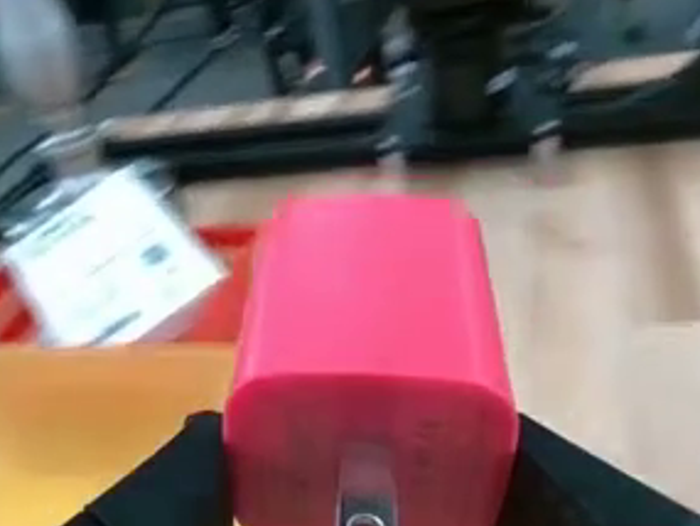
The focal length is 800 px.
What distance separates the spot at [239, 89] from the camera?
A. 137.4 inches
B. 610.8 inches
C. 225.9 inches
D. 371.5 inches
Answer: A
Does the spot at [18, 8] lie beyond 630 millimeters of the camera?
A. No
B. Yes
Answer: A
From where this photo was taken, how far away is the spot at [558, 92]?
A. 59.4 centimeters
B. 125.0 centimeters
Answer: A
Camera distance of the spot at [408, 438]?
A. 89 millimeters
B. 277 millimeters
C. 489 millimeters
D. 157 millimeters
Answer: A
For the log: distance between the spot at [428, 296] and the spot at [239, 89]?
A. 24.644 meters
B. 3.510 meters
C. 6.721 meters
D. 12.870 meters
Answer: B
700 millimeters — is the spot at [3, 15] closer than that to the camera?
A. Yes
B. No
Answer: A
